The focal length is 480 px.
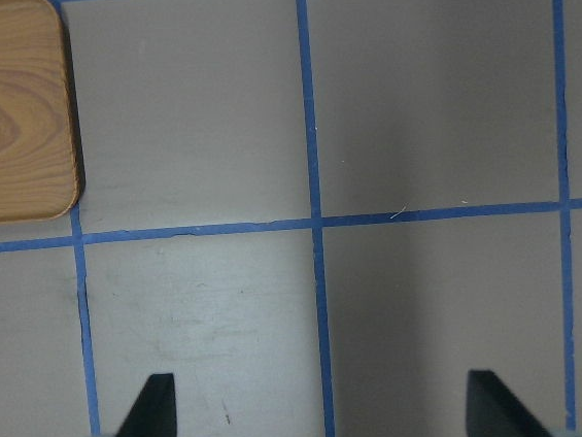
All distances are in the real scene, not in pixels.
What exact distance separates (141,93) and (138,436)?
41.1cm

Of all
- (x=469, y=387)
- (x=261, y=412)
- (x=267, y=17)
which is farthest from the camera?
(x=261, y=412)

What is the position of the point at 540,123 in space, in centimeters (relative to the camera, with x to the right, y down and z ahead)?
(24.1, -9.2, 46.3)

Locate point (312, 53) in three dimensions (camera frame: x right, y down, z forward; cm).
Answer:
(2.1, -16.1, 46.1)

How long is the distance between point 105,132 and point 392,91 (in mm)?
286

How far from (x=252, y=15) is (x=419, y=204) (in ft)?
0.807

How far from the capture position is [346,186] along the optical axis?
0.471 metres

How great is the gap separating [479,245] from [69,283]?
41.3cm

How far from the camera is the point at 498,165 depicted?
46.6 centimetres

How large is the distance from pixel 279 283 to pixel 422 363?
0.164m

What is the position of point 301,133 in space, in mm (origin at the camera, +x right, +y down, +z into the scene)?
(10, -84, 467)

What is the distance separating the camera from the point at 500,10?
0.455m

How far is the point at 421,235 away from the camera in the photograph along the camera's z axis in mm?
473

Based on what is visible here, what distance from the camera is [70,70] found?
0.466 metres

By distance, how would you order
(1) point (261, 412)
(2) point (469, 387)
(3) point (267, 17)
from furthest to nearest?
(1) point (261, 412), (3) point (267, 17), (2) point (469, 387)

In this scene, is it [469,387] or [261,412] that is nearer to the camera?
[469,387]

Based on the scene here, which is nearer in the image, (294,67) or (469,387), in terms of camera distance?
(469,387)

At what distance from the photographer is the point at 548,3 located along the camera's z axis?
1.489ft

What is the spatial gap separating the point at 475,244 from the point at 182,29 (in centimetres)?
35.7

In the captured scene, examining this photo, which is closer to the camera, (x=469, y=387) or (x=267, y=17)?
(x=469, y=387)

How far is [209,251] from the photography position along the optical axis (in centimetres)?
47.8

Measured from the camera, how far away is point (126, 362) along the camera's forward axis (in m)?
0.488

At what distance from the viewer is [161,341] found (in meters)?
0.485
